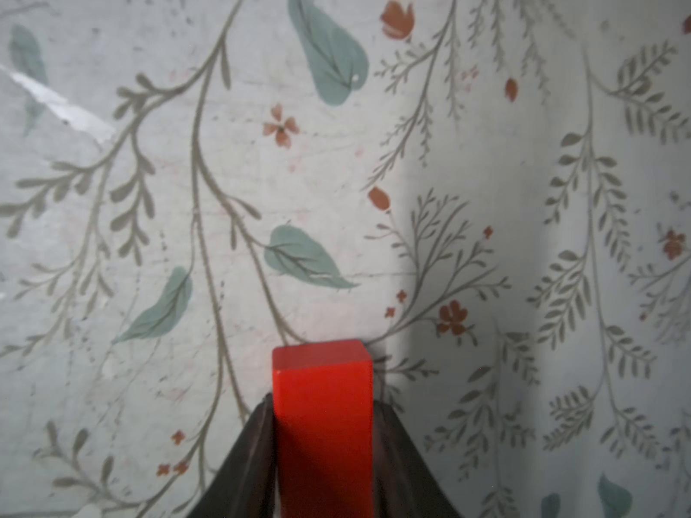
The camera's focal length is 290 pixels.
Along the camera's viewing axis, the red block at (321, 376) is 8 cm out.
Comparing the floral mat at (106, 180) and point (626, 189), the more distant object is point (626, 189).
From the floral mat at (106, 180) to the red block at (321, 376) it is 8 cm.
The distance between the lens and point (428, 167) is 10 cm.
The Euclidean distance from point (270, 342) to point (626, 189) measures 15 cm.
The camera sees point (132, 73) at a depth of 7 cm.
